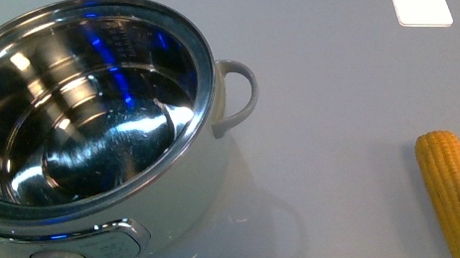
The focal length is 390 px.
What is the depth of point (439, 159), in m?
0.397
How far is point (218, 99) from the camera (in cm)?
34.0
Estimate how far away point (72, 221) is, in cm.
26.8
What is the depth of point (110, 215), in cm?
27.7
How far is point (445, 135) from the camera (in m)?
0.409
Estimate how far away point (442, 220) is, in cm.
37.8
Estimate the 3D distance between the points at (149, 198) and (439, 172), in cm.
28.2
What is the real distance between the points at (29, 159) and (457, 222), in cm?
42.5
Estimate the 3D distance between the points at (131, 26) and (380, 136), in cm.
31.6
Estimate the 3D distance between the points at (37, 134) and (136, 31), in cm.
15.2
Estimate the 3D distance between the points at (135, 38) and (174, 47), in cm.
8.7
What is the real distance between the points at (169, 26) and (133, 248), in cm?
21.1
